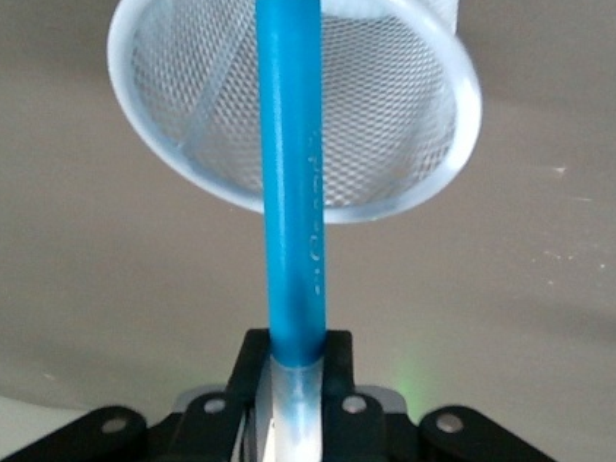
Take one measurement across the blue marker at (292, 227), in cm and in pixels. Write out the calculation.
Actual size ≈ 1.4 cm
Endpoints: (266, 228), (323, 226)
Apparent size = √((323 - 266)² + (228 - 226)²) = 57 px
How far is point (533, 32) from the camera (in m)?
0.218
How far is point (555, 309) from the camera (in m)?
0.364
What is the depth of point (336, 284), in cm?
39.7
